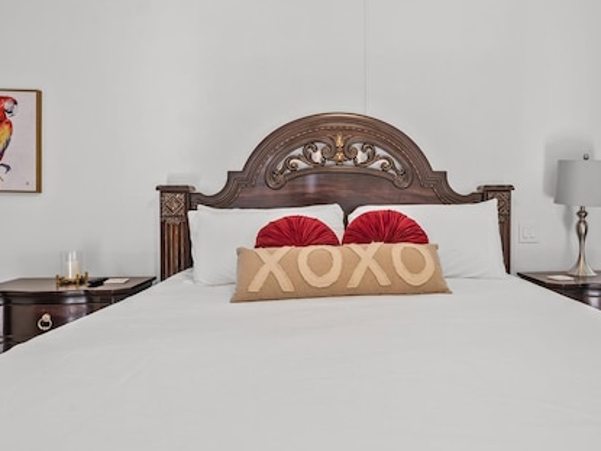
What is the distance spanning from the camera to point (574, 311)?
1934 mm

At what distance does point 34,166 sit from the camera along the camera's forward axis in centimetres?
331

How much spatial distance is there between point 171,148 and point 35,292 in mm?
956

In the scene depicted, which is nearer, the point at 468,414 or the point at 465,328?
the point at 468,414

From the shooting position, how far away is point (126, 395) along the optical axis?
119 cm

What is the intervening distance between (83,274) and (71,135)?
731 mm

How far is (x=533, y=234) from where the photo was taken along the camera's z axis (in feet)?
10.7

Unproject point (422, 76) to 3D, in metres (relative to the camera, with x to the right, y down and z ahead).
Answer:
(0.65, -0.80, 3.24)

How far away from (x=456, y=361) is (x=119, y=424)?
2.30 feet

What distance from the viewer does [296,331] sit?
5.64 feet

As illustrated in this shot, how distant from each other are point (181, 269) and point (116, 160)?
2.19ft

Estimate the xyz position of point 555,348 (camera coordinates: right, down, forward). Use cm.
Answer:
(61, 30, 144)

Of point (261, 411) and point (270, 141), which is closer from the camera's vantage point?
point (261, 411)

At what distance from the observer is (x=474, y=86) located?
3.24 metres

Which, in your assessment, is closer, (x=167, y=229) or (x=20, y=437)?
(x=20, y=437)

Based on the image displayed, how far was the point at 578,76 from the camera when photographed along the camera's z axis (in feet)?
10.6

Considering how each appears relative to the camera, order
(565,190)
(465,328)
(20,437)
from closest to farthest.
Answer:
(20,437), (465,328), (565,190)

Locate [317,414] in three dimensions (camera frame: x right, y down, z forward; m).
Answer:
(0.03, 0.31, 1.04)

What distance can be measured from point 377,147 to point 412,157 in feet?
0.63

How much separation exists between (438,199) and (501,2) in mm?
1130

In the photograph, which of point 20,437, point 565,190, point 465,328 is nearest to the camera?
point 20,437

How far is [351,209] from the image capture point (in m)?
3.19

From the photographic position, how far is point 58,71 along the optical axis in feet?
10.9
